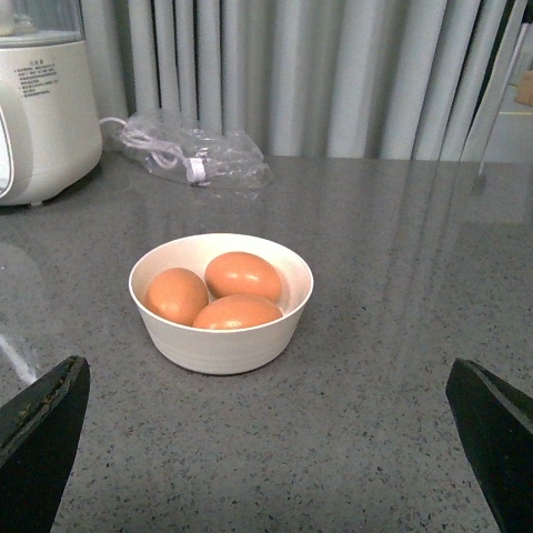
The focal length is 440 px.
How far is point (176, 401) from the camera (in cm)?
25.7
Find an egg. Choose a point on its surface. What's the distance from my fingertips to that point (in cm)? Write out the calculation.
Where the fingertips would meet: pixel (260, 371), depth ≈ 10.0 cm
Egg: pixel (235, 311), depth ≈ 26.1 cm
Forward = object depth − fingertip depth = 26.1 − 10.0 = 16.1 cm
Right of the fingertips ≈ -0.2 cm
Down from the fingertips ≈ 0.1 cm
Total distance = √(forward² + right² + down²) = √(16.1² + (-0.2)² + 0.1²) = 16.1 cm
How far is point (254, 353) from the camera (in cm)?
26.0
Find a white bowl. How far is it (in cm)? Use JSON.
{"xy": [200, 350], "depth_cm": 25.3}
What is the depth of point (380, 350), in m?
0.30
